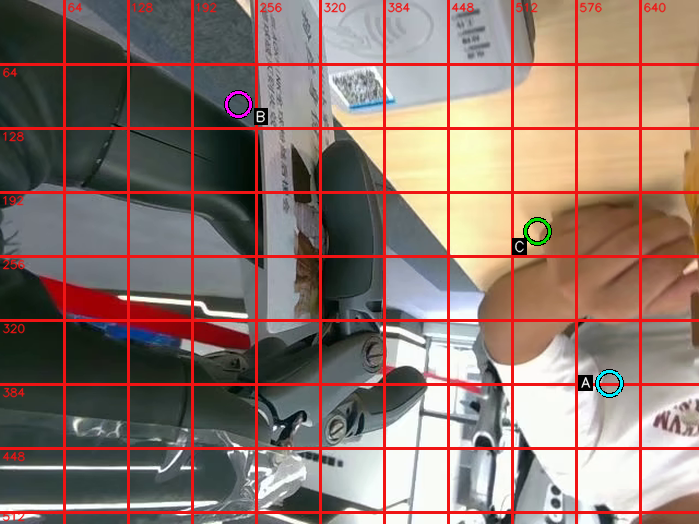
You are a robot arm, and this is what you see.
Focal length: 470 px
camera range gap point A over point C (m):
0.342
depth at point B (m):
1.739
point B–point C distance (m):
1.538
